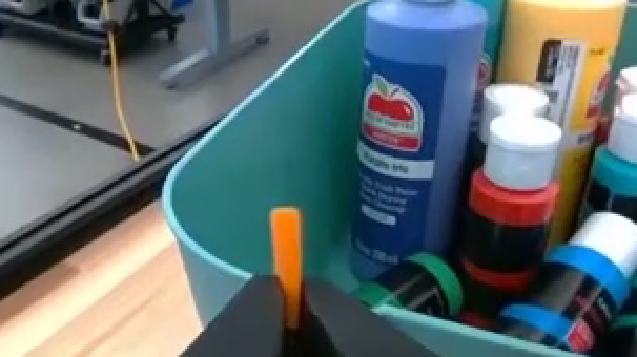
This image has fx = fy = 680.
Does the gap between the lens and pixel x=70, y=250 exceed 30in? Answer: nope
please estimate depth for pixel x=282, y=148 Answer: 11.1in
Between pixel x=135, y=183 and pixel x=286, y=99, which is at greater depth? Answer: pixel x=135, y=183
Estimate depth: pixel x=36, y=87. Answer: 106.6in
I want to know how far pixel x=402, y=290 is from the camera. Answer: 11.5in
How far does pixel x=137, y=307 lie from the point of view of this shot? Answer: 12.9in
